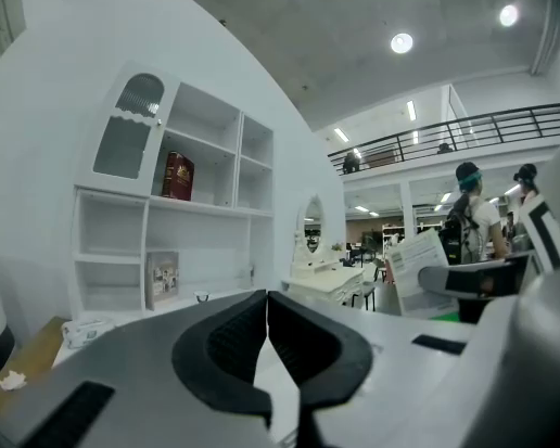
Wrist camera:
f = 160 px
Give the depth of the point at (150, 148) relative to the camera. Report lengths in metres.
0.518 metres
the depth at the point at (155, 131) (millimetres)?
528 millimetres
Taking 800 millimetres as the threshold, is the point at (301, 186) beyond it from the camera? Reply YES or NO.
YES
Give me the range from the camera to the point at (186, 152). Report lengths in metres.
0.777 metres
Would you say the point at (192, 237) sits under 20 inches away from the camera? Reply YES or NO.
NO
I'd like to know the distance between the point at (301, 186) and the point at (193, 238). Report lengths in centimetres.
124.9 centimetres
